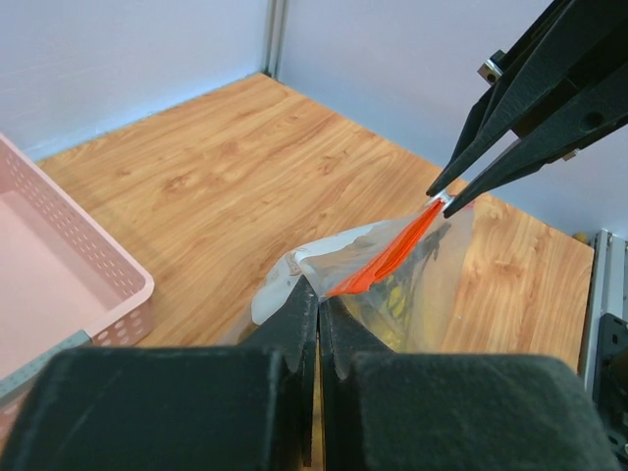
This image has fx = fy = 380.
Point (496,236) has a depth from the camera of 594 millimeters.
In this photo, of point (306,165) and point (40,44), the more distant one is point (306,165).
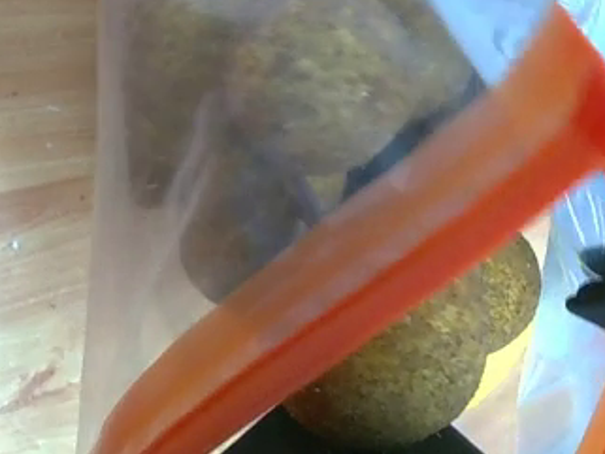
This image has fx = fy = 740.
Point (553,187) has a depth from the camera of 81 millimeters.
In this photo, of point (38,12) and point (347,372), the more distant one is point (38,12).
